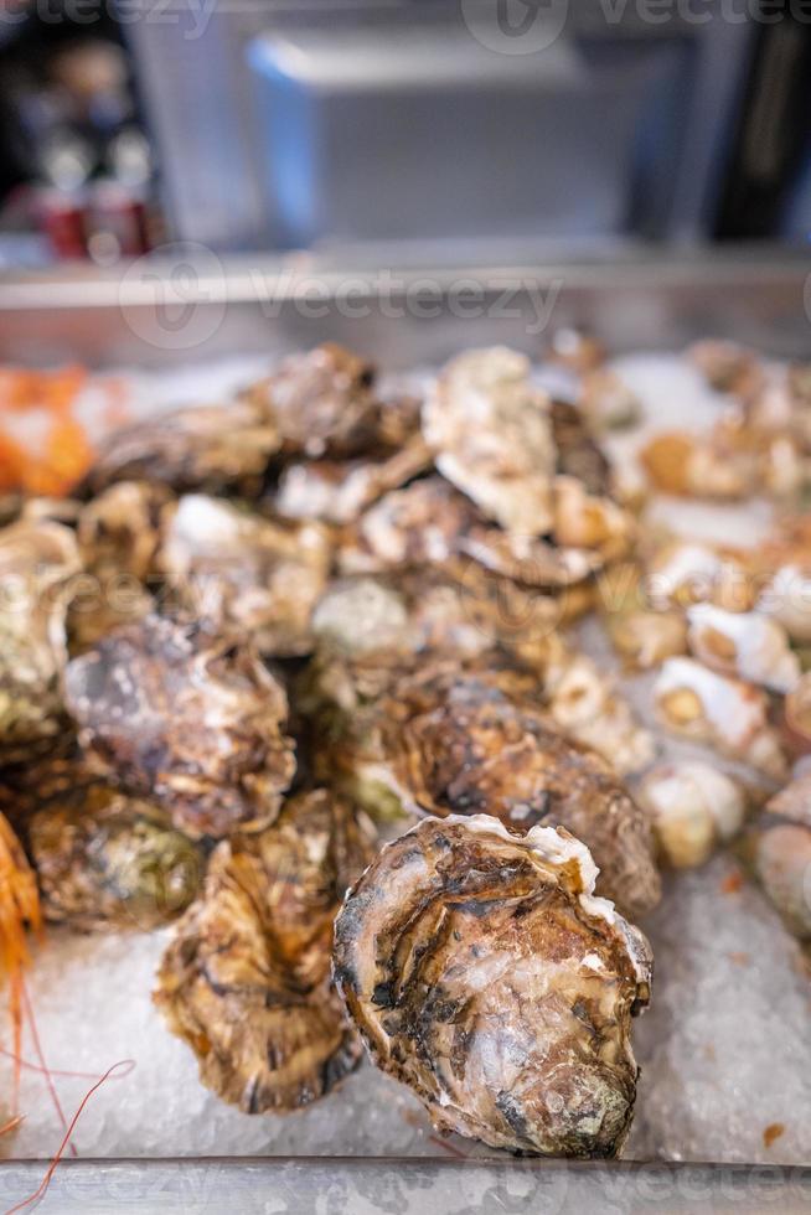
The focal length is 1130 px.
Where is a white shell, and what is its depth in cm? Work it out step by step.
Position in the image: (745, 645)
Edges: (687, 615), (799, 675)
Size in pixels = sqrt((799 - 687)^2 + (675 - 615)^2) = 127 px
True size: about 4.9 cm
Depth = focal length * true size / size in pixels = 1130 * 4.9 / 127 = 43.6 cm
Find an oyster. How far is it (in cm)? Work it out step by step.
Position in the image: (496, 986)
Edges: (399, 839), (610, 1154)
Size in pixels = sqrt((610 - 399)^2 + (1154 - 839)^2) = 379 px
True size: about 10.6 cm
Depth = focal length * true size / size in pixels = 1130 * 10.6 / 379 = 31.6 cm
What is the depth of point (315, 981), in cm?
36.2
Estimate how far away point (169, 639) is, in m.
0.386
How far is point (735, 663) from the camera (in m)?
0.441
